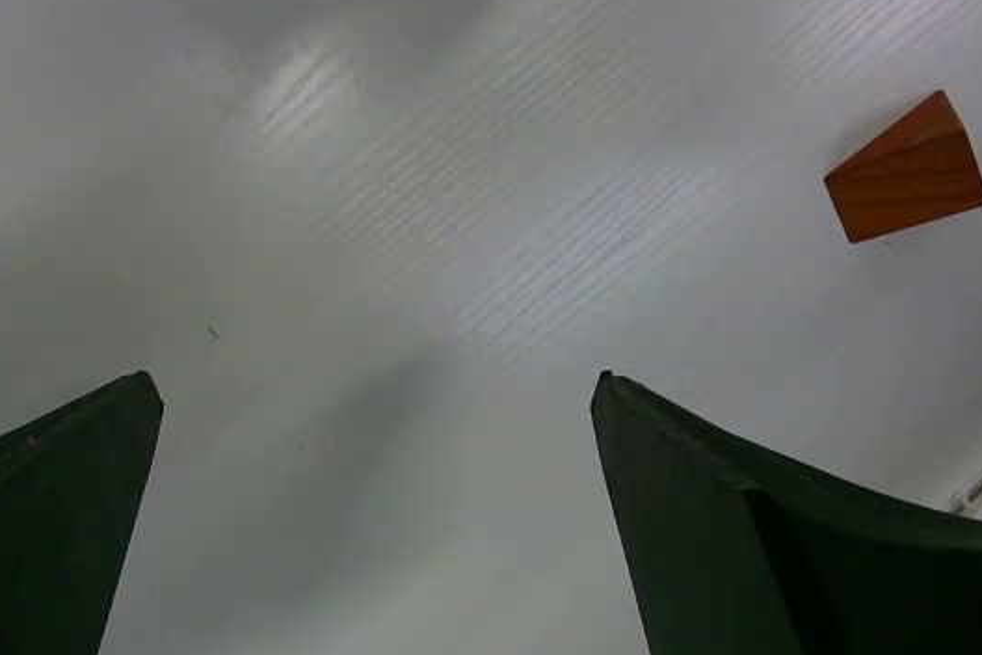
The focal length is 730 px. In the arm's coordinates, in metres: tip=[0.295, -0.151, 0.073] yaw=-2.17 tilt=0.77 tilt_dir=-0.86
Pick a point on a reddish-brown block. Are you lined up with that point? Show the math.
Reddish-brown block: pixel (915, 175)
Where the gripper would land if lowered straight down: (325, 337)
Error right in the picture: about 0.199 m
Error up in the picture: about 0.047 m
Picture right, in the arm's axes = (cos(yaw), sin(yaw)) = (cos(-2.17), sin(-2.17)) = (-0.564, -0.826)
Picture up, in the arm's axes = (-sin(yaw), cos(yaw)) = (0.826, -0.564)
Move = error right * picture right + error up * picture up = 0.199 * (-0.564, -0.826) + 0.047 * (0.826, -0.564) = (-0.073, -0.191) m
Goal = tip + move = (0.295, -0.151) + (-0.073, -0.191) = (0.222, -0.342) m
Distance to move = sqrt((-0.073)^2 + (-0.191)^2) = 0.204 m
Lined up (within 0.02 m)? 0.204 >= 0.02, so no
